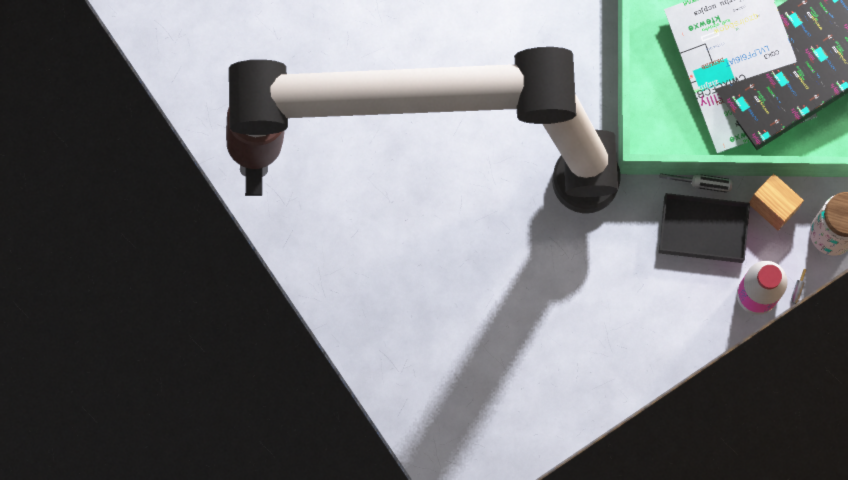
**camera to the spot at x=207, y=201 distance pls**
Approximately 4.10 meters.

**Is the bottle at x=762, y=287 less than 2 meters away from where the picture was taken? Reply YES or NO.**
NO

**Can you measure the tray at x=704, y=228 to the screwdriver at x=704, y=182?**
Looks like 0.06 meters.

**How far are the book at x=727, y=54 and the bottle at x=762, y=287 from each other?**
Roughly 0.34 meters in a straight line.

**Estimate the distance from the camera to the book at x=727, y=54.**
3.45 meters, roughly.

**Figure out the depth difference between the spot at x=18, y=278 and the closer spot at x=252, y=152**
by 0.95 meters

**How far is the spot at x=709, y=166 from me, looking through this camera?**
Its depth is about 3.41 meters.

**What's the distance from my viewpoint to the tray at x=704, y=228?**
Its depth is about 3.44 meters.

